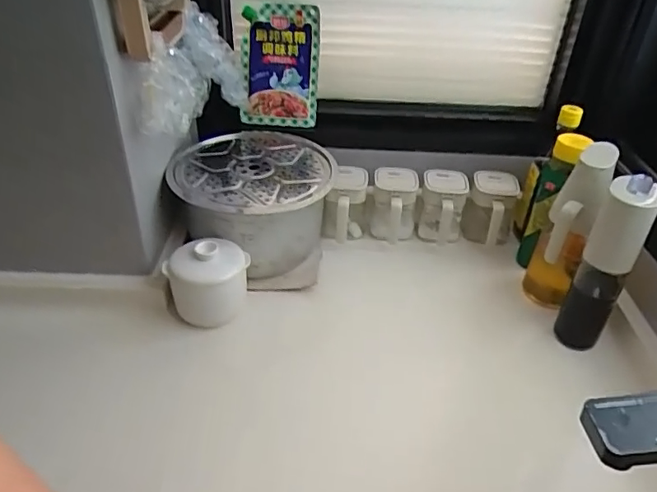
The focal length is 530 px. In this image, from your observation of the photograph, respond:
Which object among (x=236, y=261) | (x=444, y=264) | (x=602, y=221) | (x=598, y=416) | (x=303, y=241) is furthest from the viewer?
(x=444, y=264)

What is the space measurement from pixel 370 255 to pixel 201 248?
11.97 inches

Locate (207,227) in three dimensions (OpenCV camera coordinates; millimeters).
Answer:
(-173, -26, 763)

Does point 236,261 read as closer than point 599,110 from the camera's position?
Yes

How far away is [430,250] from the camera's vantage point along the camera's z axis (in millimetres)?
919

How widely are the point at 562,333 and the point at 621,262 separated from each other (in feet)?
0.502

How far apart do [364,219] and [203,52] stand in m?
0.377

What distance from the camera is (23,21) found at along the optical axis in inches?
23.39

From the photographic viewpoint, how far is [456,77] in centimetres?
92.6

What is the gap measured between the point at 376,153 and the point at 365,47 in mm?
180

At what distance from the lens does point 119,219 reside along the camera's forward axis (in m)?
0.723

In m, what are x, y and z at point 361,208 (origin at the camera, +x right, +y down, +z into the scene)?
(0.057, -0.066, 0.919)

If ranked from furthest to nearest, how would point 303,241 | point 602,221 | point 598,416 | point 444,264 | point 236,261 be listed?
point 444,264 > point 303,241 > point 236,261 > point 602,221 > point 598,416

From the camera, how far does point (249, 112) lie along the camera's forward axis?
912mm

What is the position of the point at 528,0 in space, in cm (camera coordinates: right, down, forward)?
(33.4, -41.1, 87.2)

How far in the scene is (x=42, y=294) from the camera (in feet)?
2.430

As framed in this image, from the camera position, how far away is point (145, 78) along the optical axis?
602 mm

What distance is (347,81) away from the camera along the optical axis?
0.957 meters

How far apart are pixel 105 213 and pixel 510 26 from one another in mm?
695

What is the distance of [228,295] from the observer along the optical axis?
71.1 centimetres

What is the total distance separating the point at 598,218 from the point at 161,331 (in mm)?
598

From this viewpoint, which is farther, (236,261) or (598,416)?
(236,261)
